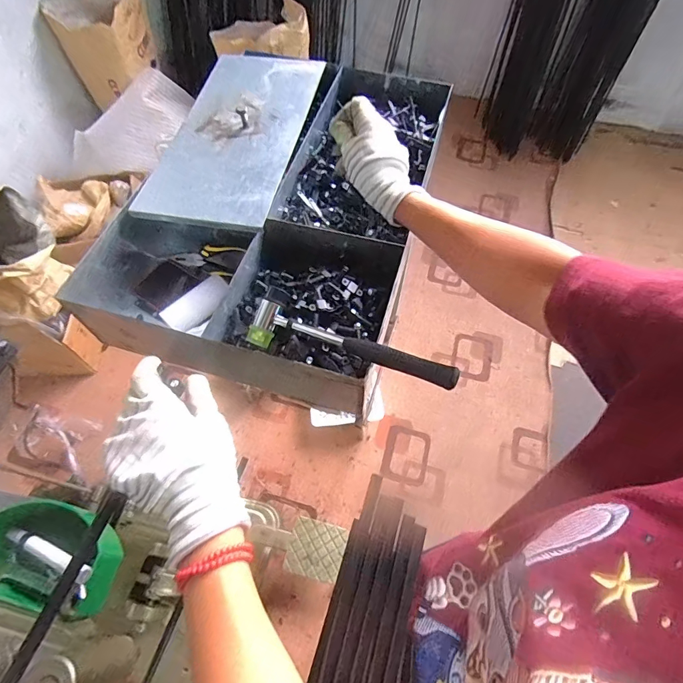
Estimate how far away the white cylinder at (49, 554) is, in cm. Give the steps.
Edges: (6, 537), (90, 577)
True size ~ 9.7 cm
Size in the image = sqrt((90 - 6)**2 + (577 - 537)**2) = 93 px
Focal length ~ 410 px
Depth = focal length * true size / size in the image = 410 * 9.7 / 93 = 42.8 cm
